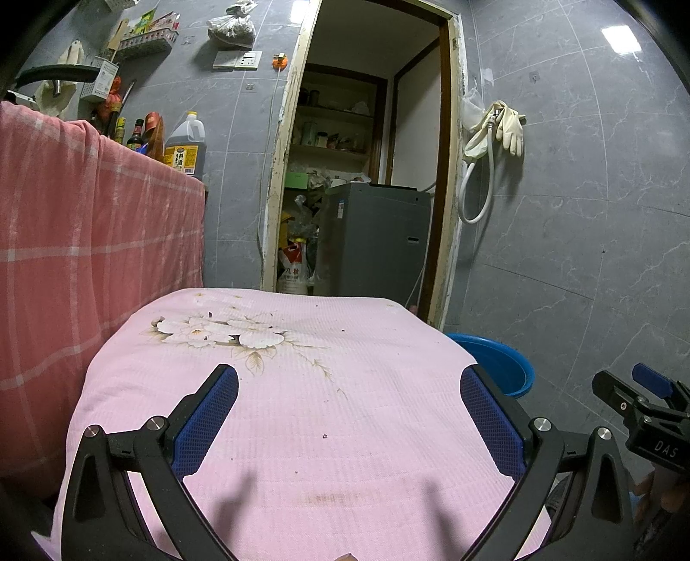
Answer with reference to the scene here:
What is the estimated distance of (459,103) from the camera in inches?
33.98

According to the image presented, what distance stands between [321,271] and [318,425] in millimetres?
1487

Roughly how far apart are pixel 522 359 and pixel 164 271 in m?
0.779

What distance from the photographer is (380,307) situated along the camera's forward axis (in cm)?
46.6

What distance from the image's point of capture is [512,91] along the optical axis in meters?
0.694

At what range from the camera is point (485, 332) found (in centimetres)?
96.8

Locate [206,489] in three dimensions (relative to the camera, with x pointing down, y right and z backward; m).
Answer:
(0.111, -0.079, -0.101)

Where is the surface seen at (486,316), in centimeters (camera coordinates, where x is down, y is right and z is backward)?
(10.2, 56.5, -96.7)

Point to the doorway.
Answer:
[370, 181]

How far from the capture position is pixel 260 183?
2.562ft

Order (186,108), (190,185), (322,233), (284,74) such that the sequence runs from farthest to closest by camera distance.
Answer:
(322,233)
(284,74)
(186,108)
(190,185)

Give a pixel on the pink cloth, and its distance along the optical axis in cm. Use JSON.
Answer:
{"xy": [301, 388], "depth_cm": 20.5}

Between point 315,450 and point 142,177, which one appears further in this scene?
point 142,177

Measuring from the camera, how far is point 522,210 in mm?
780

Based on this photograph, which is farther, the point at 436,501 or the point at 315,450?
the point at 315,450

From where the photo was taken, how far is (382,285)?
1.403 m

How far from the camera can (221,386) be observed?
9.0 cm

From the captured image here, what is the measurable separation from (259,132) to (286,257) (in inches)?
42.51

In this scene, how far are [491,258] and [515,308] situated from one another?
23.1cm

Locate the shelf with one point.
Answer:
(146, 41)
